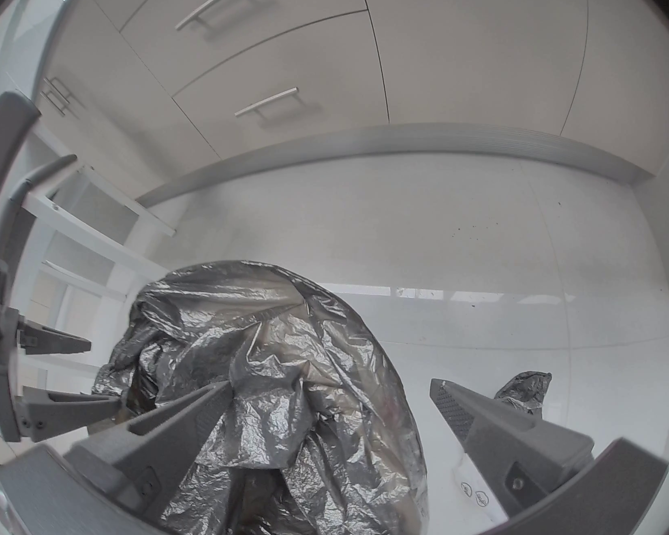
Seen from the camera, the spot at (317, 122) lies at a depth of 16.0 inches.
In camera coordinates, the spot at (481, 386) has a depth of 9.7 inches.
The range from the camera to the spot at (268, 203) is 21.1 inches.
